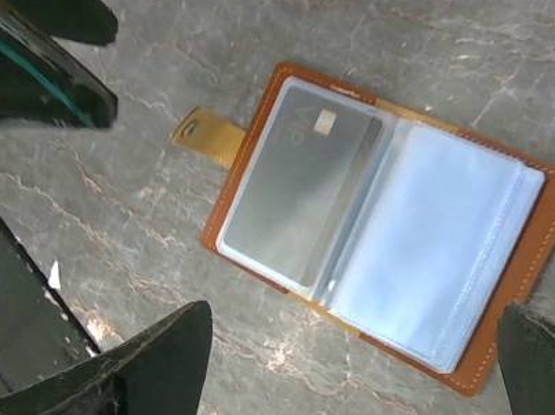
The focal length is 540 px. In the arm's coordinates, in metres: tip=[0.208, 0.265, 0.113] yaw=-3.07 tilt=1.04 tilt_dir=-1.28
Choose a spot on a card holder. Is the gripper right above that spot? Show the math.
Card holder: pixel (406, 225)
Spot straight below the gripper: (424, 313)
Error right in the image ≈ -0.007 m
Error up in the image ≈ 0.040 m
Image right, in the arm's axes = (cos(yaw), sin(yaw)) = (cos(-3.07), sin(-3.07)) = (-0.997, -0.072)
Image up, in the arm's axes = (-sin(yaw), cos(yaw)) = (0.072, -0.997)
Move = error right * image right + error up * image up = -0.007 * (-0.997, -0.072) + 0.040 * (0.072, -0.997) = (0.010, -0.039) m
New position = tip + move = (0.208, 0.265) + (0.010, -0.039) = (0.218, 0.226) m
Distance to move = sqrt(0.010^2 + (-0.039)^2) = 0.040 m
Lined up (within 0.02 m)? 0.040 >= 0.02, so no
